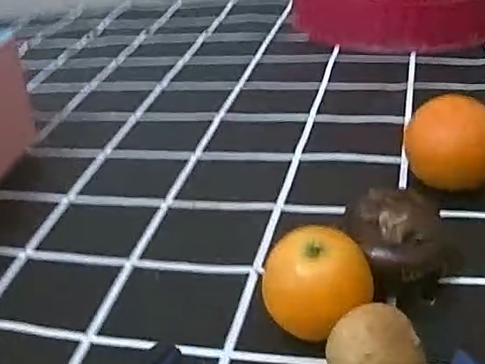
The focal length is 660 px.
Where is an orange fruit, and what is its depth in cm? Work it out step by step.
Position in the image: (315, 269)
Opposite edges: (271, 315), (356, 244)
Apparent size = √((356 − 271)² + (315 − 244)²) = 111 px
Real size ≈ 3.0 cm
Depth = focal length × real size ÷ apparent size = 660 × 3.0 ÷ 111 = 17.8 cm
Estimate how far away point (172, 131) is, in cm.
30.2
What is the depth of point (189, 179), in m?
0.266
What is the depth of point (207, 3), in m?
0.480
